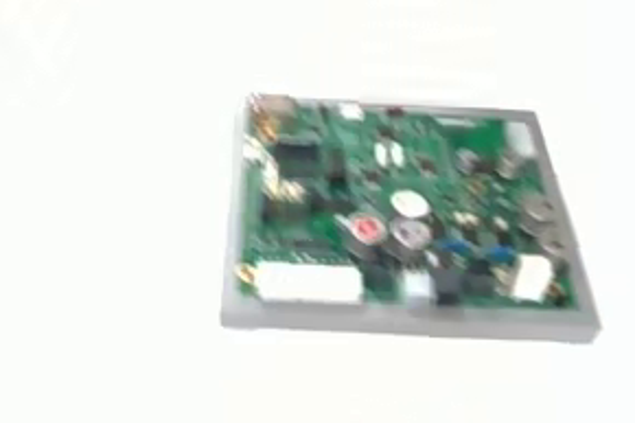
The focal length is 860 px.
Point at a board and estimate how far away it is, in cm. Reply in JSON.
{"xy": [329, 218], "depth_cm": 47.1}
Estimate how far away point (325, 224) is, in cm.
46.7
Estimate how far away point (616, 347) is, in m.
0.60
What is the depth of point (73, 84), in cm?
73.9
